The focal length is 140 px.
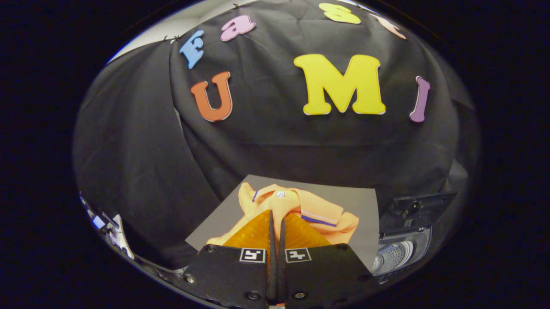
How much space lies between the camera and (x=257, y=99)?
52.9cm

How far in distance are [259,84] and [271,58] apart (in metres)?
0.143

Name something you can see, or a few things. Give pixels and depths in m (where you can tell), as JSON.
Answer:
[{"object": "orange polo shirt", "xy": [300, 204]}, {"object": "small washing machine", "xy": [399, 255]}, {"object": "black cloth wall", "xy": [266, 142], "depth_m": 0.643}]

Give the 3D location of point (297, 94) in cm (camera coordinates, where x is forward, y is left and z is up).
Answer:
(48.1, -7.3, 27.4)

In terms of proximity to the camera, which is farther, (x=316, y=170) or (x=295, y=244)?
(x=316, y=170)

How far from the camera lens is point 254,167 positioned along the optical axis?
75.1 centimetres

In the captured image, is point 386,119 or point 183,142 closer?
point 386,119

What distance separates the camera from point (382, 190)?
65.2cm

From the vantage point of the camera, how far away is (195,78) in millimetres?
506

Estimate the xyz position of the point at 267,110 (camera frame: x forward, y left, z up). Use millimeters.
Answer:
(549, 50, 221)

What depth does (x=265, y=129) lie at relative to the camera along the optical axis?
0.607 meters

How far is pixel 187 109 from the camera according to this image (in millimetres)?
619

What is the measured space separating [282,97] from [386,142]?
1.721ft

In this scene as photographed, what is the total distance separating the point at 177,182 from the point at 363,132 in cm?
101.5

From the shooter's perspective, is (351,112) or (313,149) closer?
(351,112)

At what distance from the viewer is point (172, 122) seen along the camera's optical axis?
1.985 feet

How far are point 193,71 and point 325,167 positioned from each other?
0.916 m

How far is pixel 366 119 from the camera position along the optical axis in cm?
46.9
